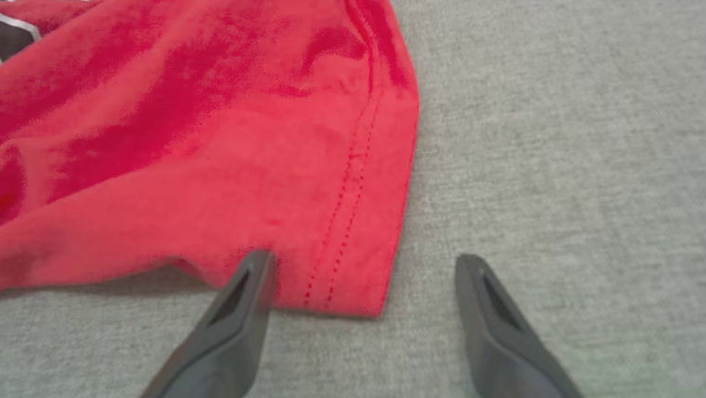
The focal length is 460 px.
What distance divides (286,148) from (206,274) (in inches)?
1.66

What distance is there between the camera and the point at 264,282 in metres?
0.095

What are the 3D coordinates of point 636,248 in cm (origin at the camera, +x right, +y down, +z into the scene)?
(6.5, 1.1, 10.1)

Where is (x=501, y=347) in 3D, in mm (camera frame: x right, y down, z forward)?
(26, 26, 76)

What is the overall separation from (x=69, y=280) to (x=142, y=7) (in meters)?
0.097

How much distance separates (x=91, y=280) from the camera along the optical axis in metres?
0.119

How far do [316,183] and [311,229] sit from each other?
15 millimetres

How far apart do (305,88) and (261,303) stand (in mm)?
82

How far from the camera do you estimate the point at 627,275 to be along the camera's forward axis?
0.320 ft

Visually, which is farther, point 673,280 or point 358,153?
point 358,153

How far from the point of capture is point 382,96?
143mm

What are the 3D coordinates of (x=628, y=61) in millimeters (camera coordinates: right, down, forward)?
(84, -42, 139)

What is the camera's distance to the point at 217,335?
3.16 inches

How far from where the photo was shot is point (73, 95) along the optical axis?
0.500 ft

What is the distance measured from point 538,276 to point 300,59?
0.102 metres

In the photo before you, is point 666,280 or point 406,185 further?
point 406,185

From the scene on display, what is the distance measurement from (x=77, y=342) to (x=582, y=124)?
0.479 ft

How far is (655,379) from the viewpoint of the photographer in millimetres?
84

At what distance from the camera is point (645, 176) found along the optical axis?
0.112m

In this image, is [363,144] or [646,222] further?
[363,144]

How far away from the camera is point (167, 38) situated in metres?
0.150
